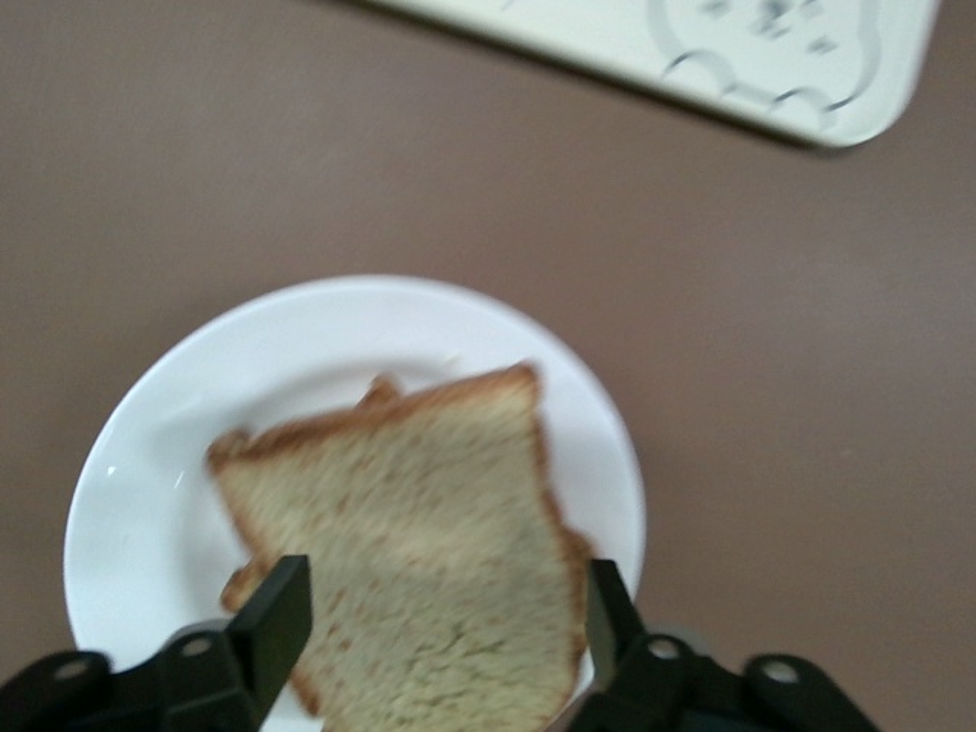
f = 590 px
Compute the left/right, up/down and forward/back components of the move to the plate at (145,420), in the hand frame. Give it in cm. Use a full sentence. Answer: Along the gripper's own axes, the plate at (145,420) is offset from the fingertips by 11.7 centimeters left, 3.4 centimeters up and 5.9 centimeters forward.
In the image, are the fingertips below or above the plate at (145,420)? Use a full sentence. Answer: The fingertips appear below the plate at (145,420) in the image.
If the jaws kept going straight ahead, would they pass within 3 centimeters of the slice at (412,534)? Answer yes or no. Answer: yes
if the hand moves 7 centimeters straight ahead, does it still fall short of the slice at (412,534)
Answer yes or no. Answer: no
